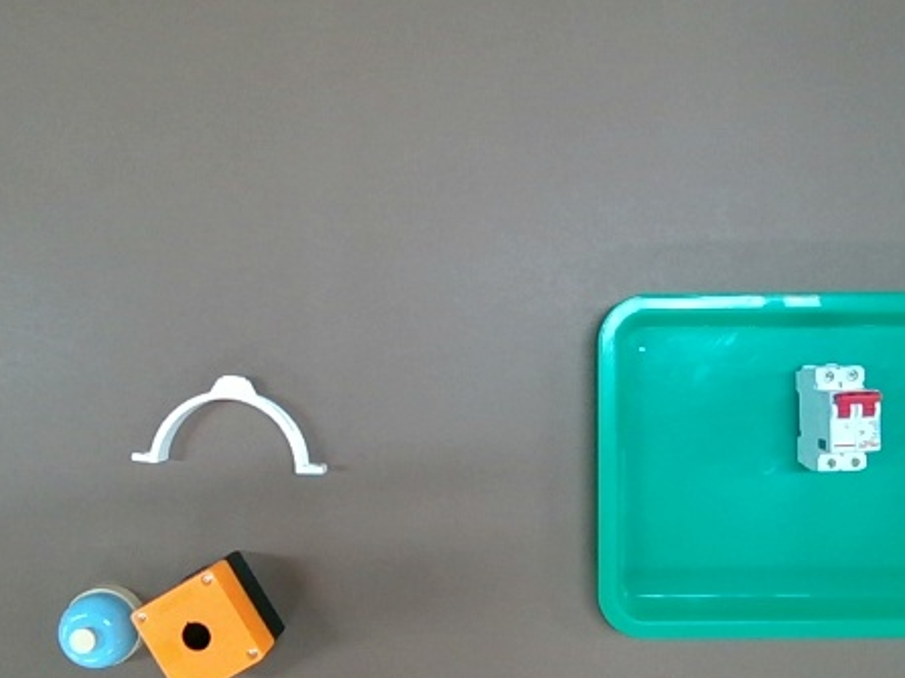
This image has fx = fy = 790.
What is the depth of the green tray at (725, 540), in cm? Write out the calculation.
Physical size ~ 25.9 cm
Opposite edges: (818, 295), (818, 634)
Size in the image = 634 - 295 = 339 px
Depth = focal length * physical size / size in the image = 790 * 25.9 / 339 = 60.4 cm
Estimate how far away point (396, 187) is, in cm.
61.0
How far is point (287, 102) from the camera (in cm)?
60.7
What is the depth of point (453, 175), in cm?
60.8
